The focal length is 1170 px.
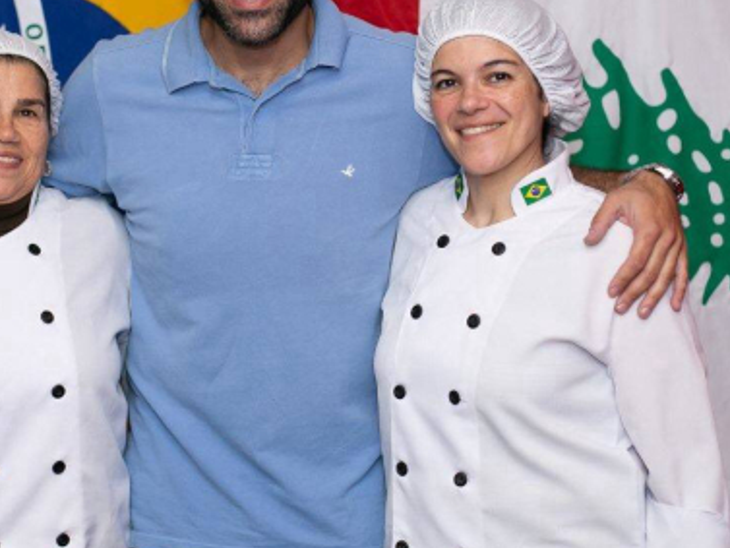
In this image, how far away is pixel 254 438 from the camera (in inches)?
79.9

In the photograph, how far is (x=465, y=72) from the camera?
1.81 metres

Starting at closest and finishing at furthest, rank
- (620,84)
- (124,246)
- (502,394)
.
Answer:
(502,394)
(124,246)
(620,84)

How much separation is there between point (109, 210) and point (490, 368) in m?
0.78

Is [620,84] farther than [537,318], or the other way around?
[620,84]

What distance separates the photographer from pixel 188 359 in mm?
2032

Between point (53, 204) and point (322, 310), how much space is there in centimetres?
51

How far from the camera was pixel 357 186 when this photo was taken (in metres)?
2.04

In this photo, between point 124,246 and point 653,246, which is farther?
point 124,246

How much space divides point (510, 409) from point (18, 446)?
0.78m

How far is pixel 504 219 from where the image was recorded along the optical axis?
1.88m

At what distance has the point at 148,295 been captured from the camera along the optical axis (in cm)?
208

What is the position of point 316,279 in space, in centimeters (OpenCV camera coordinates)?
(-8, 1, 201)

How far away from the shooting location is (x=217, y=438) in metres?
2.06

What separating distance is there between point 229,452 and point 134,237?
16.5 inches

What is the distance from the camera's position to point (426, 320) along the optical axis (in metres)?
1.85

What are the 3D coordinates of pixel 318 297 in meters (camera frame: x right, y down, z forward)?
(-0.08, 0.04, 2.02)

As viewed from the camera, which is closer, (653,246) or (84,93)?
(653,246)

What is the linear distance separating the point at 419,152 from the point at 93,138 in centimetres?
60

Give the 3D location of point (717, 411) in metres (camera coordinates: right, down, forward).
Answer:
(0.83, 0.32, 2.83)

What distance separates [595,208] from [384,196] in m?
0.39

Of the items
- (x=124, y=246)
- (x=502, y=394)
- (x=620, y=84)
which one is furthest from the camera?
(x=620, y=84)

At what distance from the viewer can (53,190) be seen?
2.08 metres
